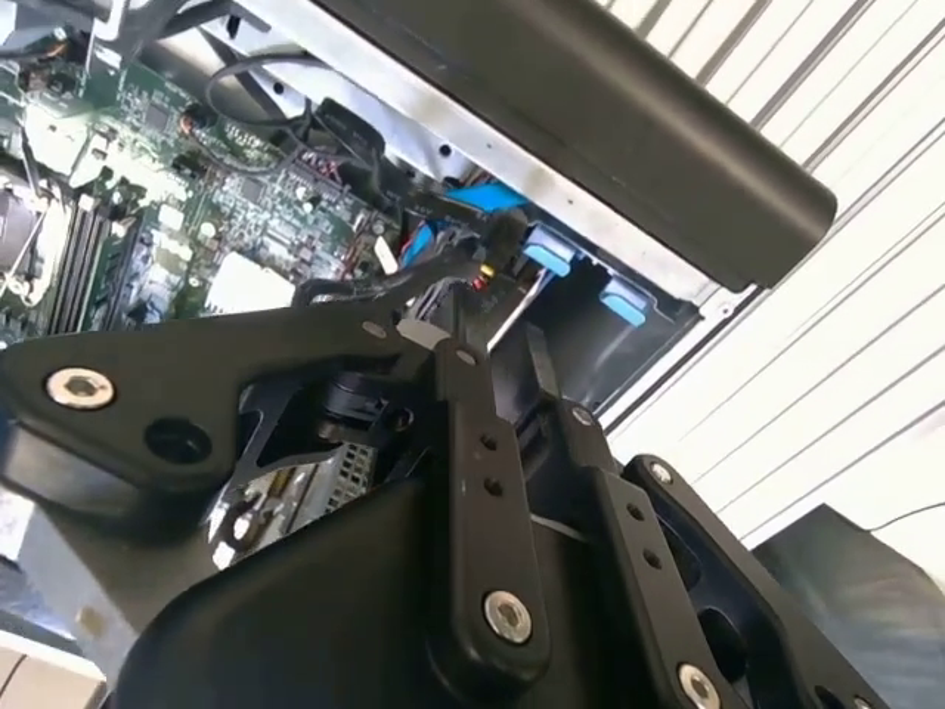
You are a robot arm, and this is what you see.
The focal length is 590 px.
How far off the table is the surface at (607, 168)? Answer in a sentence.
Measured up from the table, the surface at (607, 168) is at 15.7 centimetres.
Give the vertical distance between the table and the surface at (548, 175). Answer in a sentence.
Relative to the table, the height of the surface at (548, 175) is 15.6 centimetres.
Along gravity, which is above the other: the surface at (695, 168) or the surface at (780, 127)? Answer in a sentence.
The one that's higher is the surface at (695, 168).
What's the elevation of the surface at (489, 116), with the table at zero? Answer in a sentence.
Measured up from the table, the surface at (489, 116) is at 15.6 centimetres.
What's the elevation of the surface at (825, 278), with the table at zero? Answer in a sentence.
Measured up from the table, the surface at (825, 278) is at 0.0 centimetres.
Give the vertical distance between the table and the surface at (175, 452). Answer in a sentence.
The surface at (175, 452) is 27.5 centimetres above the table.
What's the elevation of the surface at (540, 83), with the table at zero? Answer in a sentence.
The surface at (540, 83) is 15.6 centimetres above the table.
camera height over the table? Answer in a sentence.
The camera is 32.4 centimetres above the table.
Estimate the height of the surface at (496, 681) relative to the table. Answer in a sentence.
Relative to the table, the height of the surface at (496, 681) is 29.3 centimetres.
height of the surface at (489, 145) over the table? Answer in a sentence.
Relative to the table, the height of the surface at (489, 145) is 15.6 centimetres.
